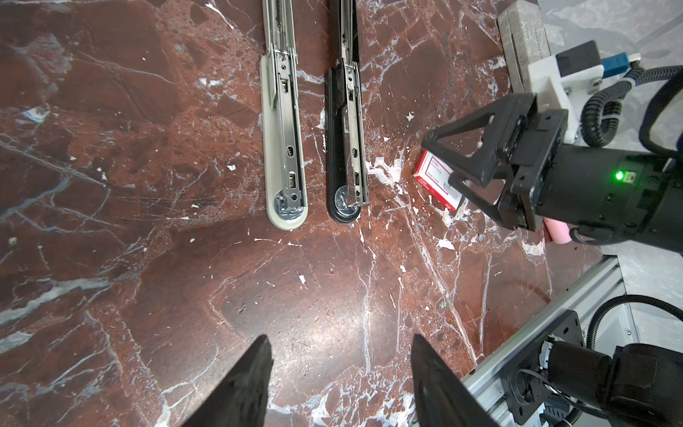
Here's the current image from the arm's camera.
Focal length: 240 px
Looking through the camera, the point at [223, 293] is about 0.20 m away.
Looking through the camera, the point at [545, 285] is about 0.39 m away.
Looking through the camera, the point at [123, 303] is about 0.17 m away.
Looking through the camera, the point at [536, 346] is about 0.34 m away.
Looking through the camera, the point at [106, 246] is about 0.17 m away.
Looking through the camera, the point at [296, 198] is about 0.20 m away.
